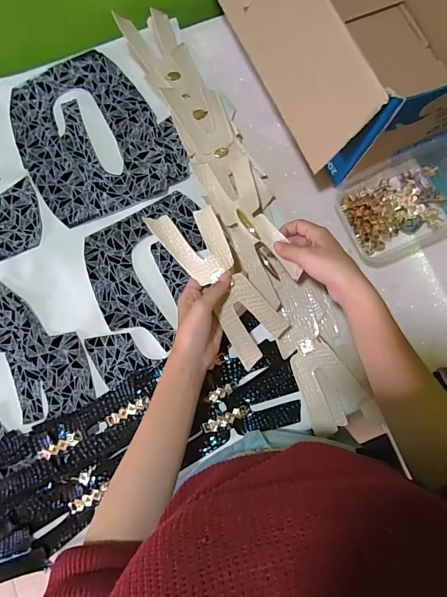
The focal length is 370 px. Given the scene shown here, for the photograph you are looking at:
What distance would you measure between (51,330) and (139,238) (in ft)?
0.547

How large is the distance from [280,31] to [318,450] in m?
0.446

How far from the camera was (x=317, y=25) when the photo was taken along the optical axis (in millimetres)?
384

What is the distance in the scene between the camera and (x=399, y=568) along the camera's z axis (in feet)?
0.572

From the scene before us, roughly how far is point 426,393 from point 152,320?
324 millimetres

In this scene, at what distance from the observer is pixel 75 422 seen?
0.469 metres

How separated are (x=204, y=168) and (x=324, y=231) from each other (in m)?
0.200

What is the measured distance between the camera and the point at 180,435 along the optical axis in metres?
0.387

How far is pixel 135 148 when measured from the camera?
0.524m

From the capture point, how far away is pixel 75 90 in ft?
1.745

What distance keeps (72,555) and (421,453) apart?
1.036 feet

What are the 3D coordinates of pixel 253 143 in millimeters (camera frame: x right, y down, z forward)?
(45, -231, 551)

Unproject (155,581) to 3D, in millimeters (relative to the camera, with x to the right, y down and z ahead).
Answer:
(-34, 143, 187)

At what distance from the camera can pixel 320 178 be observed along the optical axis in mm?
531

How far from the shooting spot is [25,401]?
475mm

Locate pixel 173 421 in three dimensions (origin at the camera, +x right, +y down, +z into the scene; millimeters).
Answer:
(-52, 128, 387)

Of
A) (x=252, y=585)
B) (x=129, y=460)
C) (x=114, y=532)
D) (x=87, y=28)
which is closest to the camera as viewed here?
(x=252, y=585)

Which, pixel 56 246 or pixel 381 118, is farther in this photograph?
pixel 56 246

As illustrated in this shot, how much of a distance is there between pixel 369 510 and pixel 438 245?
0.422 meters

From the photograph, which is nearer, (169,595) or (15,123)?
(169,595)

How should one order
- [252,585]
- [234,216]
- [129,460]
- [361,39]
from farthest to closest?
[361,39]
[234,216]
[129,460]
[252,585]

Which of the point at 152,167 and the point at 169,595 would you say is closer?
the point at 169,595

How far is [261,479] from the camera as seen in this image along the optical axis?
24.7cm
